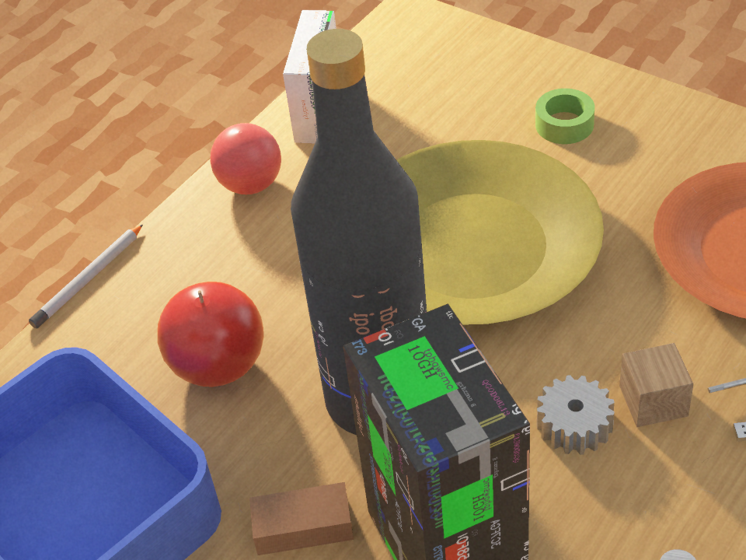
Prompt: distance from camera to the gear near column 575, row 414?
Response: 86.6 cm

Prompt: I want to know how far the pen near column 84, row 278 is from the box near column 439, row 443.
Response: 42.4 cm

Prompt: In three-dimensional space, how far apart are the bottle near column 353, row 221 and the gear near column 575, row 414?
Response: 22.3 cm

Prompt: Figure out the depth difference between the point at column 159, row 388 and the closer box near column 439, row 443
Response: 25.9 cm

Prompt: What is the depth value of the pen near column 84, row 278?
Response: 100.4 cm

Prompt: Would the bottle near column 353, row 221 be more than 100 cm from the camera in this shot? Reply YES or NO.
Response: NO

